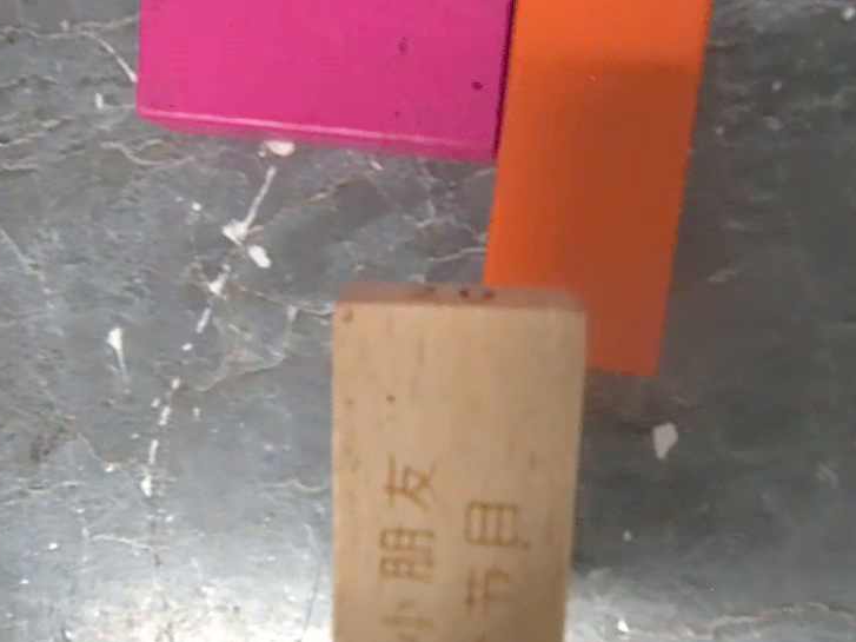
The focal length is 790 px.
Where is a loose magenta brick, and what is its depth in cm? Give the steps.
Location: (327, 39)
Opposite edges: (139, 23), (508, 58)
Apparent size = √((508 - 139)² + (58 - 23)²) = 371 px
Actual size ≈ 6.0 cm
Depth = focal length · actual size / apparent size = 790 · 6.0 / 371 = 12.8 cm
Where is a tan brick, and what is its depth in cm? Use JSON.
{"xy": [453, 516], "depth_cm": 8.2}
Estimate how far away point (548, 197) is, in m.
0.128
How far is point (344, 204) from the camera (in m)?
0.144
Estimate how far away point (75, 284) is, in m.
0.151
